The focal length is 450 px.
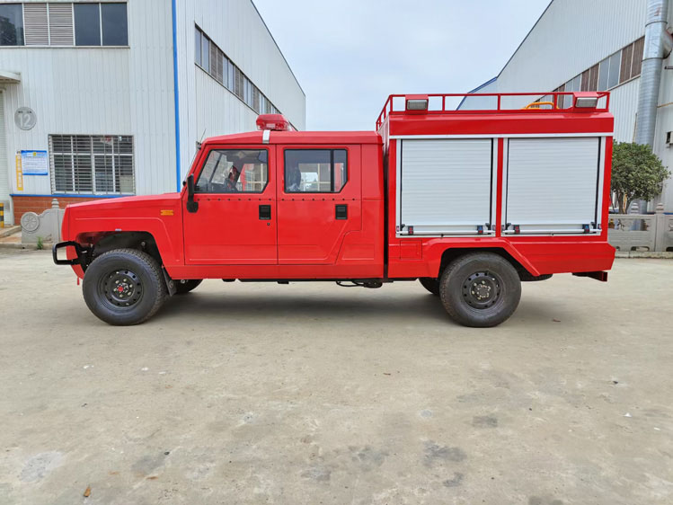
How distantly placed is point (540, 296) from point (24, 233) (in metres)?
14.0

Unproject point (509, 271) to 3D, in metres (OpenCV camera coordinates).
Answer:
(2.10, 0.24, 5.49)

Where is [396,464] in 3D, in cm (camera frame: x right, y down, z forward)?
(36, 127, 271)

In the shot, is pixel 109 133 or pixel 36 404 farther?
pixel 109 133

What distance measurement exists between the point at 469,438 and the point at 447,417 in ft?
0.97

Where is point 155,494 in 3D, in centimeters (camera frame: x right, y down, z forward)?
(-97, 130, 243)

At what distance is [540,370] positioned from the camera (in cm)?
418

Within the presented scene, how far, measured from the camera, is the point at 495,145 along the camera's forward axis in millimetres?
5434

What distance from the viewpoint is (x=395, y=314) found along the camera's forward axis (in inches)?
248

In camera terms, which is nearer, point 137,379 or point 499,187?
point 137,379

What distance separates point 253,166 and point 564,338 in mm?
4189

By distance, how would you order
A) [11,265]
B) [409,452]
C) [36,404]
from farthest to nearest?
1. [11,265]
2. [36,404]
3. [409,452]

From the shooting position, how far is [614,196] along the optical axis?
56.2 ft

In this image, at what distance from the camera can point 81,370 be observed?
416cm

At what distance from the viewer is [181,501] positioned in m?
2.38

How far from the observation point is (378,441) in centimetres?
296

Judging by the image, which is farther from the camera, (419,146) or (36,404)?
(419,146)

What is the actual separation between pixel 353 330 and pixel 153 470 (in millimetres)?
3163

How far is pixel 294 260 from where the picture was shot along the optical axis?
18.4ft

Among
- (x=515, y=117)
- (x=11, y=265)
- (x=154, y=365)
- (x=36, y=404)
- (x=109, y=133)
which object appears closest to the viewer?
(x=36, y=404)

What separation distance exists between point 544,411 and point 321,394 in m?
1.70

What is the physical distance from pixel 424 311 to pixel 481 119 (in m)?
2.68

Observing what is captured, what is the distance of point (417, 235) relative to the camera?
18.1ft
